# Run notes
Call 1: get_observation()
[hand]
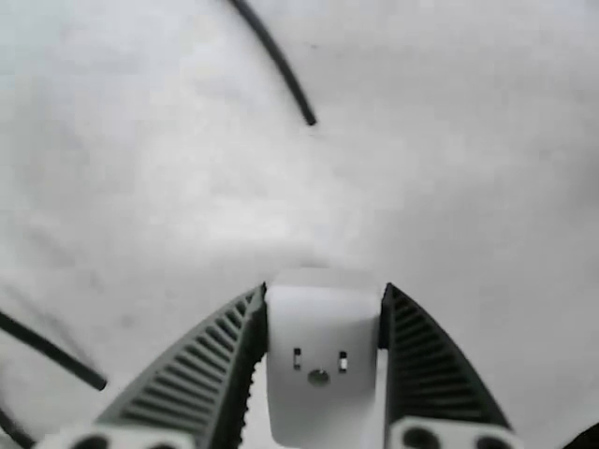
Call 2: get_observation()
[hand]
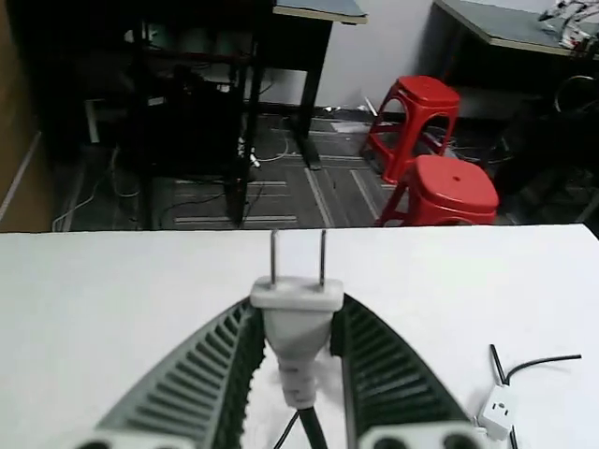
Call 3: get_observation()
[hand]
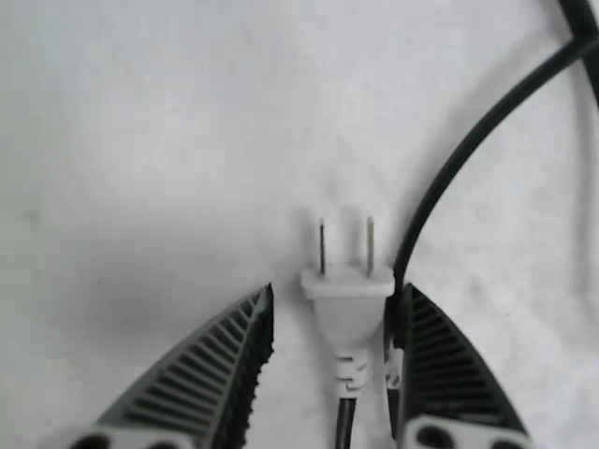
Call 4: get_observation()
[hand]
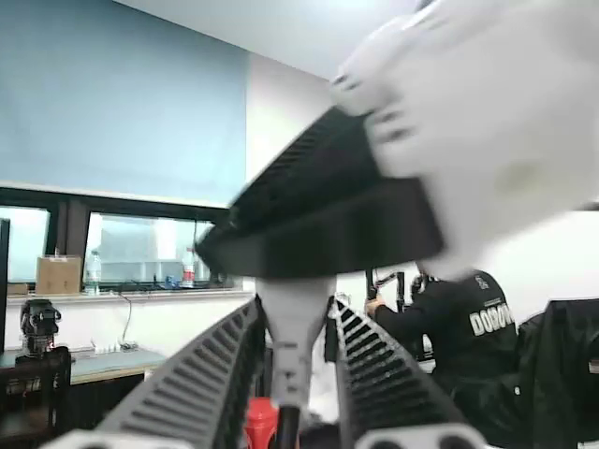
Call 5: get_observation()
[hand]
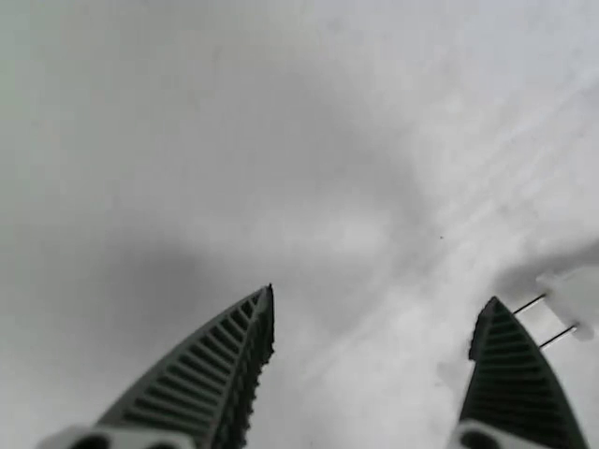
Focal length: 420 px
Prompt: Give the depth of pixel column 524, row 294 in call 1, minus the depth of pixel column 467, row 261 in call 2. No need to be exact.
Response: -46 centimeters

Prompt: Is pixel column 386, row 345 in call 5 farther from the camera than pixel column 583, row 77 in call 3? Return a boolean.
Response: true

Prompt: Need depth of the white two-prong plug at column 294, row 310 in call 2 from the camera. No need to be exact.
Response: ~12 centimeters

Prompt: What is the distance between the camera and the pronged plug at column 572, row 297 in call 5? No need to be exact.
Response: ~14 centimeters

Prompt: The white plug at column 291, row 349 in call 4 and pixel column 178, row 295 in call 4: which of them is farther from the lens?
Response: pixel column 178, row 295 in call 4

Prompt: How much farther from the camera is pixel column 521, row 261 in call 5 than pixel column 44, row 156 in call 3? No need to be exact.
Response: 3 centimeters

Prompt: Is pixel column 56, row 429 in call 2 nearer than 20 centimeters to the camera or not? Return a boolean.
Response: false

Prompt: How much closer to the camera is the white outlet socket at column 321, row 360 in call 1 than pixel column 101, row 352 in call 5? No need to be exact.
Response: 4 centimeters

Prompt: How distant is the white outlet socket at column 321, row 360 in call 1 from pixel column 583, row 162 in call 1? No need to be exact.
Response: ~11 centimeters

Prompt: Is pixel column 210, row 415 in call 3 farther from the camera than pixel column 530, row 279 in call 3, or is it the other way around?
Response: pixel column 530, row 279 in call 3

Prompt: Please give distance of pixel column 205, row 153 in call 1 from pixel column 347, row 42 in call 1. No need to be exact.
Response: ~5 centimeters

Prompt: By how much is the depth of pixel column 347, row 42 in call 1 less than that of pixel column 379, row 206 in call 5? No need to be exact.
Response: 3 centimeters

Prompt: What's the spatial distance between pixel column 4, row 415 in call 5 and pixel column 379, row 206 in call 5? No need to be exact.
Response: ~16 centimeters

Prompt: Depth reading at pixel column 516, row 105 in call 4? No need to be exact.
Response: ~10 centimeters

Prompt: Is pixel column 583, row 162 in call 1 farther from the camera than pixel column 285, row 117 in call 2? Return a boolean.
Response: false

